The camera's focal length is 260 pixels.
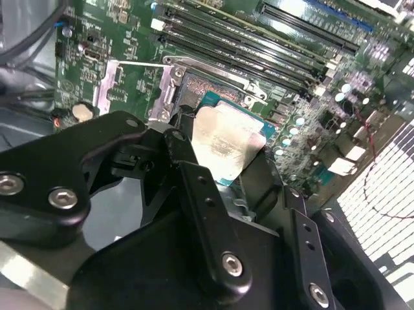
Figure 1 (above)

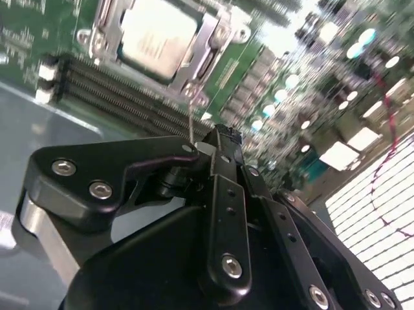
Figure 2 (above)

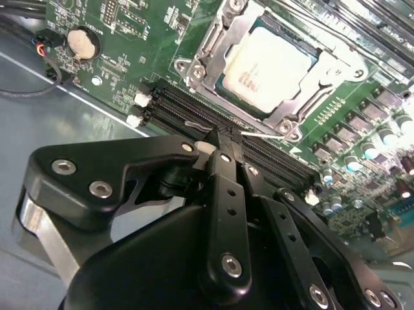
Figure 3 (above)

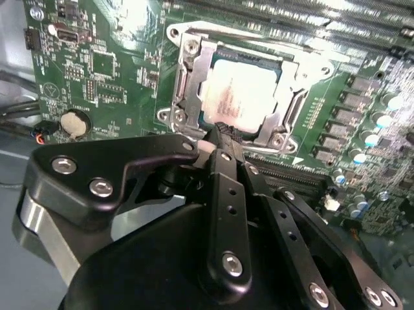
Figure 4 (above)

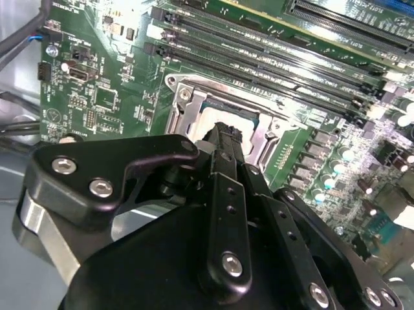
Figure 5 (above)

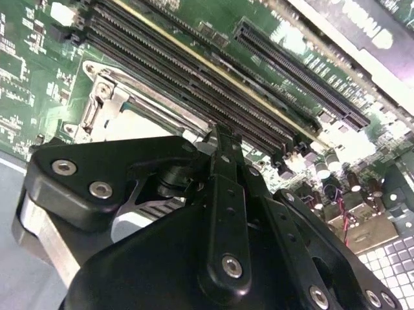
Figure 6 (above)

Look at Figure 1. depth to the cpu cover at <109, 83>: 19.7 cm
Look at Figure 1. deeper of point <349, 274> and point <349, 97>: point <349, 97>
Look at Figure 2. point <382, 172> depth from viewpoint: 16.4 cm
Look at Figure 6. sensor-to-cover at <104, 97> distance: 15.7 cm
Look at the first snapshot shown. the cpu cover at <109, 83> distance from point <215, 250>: 17.3 cm
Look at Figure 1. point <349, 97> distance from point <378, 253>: 14.1 cm
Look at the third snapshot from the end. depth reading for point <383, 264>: 18.7 cm
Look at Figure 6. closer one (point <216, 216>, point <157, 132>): point <216, 216>
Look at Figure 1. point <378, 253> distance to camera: 20.9 cm
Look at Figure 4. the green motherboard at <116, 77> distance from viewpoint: 17.4 cm
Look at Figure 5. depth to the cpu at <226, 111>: 18.2 cm
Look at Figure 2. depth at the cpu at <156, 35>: 16.5 cm
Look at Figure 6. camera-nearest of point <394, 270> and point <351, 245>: point <394, 270>
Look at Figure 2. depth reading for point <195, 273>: 6.4 cm
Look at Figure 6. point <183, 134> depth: 16.6 cm
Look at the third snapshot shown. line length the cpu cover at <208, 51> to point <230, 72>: 1.8 cm
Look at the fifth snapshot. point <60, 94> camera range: 19.6 cm
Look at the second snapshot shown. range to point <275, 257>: 7.8 cm
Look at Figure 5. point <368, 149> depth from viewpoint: 19.1 cm
